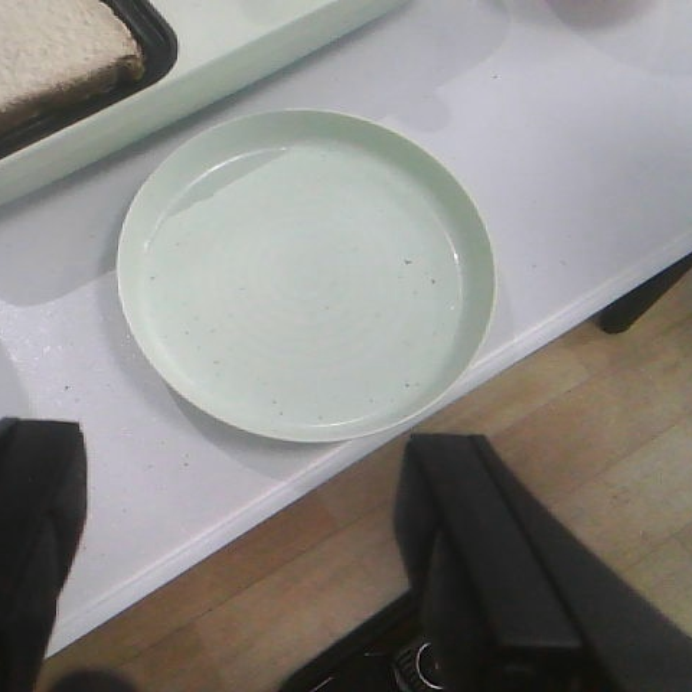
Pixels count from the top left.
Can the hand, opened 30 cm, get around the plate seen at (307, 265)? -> Yep.
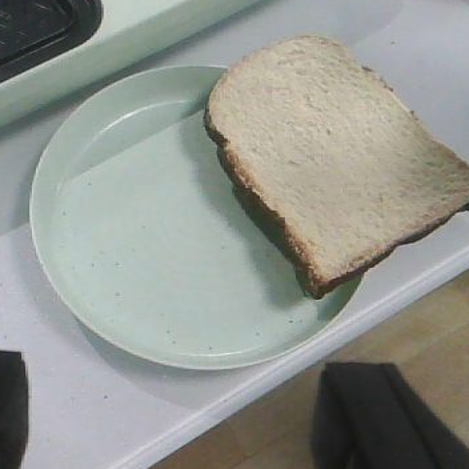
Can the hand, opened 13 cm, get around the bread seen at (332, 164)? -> Yep.
